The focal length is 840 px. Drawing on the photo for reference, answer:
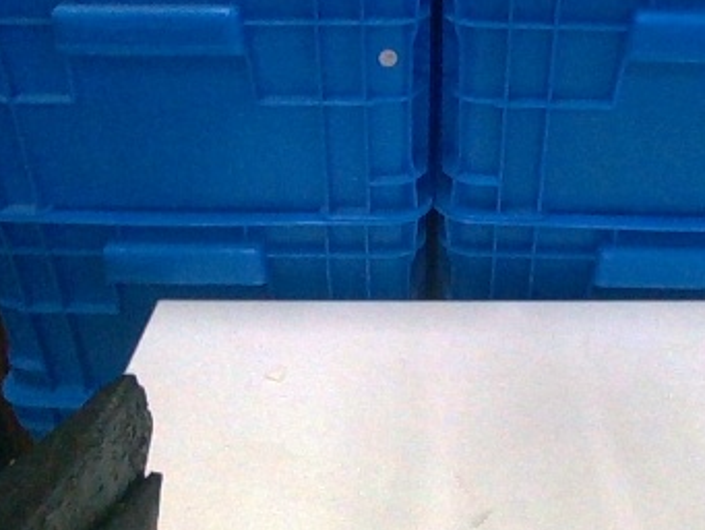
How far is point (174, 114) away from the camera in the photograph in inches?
19.86

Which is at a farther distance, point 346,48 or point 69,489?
point 346,48

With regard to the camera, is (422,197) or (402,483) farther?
(422,197)

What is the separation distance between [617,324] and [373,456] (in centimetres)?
18.4

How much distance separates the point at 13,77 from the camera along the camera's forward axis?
50.1cm

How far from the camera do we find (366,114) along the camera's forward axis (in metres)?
0.494

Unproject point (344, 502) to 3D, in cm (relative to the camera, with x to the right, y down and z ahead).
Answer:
(-0.3, 11.5, 41.6)

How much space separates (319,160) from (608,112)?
0.178 m

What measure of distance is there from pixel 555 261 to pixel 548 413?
12.5 cm

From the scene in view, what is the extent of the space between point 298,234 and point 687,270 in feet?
0.831

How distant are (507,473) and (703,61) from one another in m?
0.251

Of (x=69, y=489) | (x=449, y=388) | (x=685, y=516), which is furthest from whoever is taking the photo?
(x=449, y=388)

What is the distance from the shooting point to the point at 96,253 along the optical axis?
0.564 metres

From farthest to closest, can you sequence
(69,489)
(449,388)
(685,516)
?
1. (449,388)
2. (685,516)
3. (69,489)

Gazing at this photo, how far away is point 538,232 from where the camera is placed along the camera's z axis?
537 mm

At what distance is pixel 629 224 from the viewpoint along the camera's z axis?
1.715ft

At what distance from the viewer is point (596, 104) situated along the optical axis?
48.3 cm

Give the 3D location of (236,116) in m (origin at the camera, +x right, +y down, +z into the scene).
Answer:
(-0.068, -0.088, 0.502)

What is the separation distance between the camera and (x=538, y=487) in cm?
41.6

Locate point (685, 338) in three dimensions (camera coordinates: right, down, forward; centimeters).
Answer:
(20.6, 4.6, 50.5)

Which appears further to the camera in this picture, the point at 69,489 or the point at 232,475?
the point at 232,475

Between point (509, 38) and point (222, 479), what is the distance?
0.283m

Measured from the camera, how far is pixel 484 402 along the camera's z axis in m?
0.469
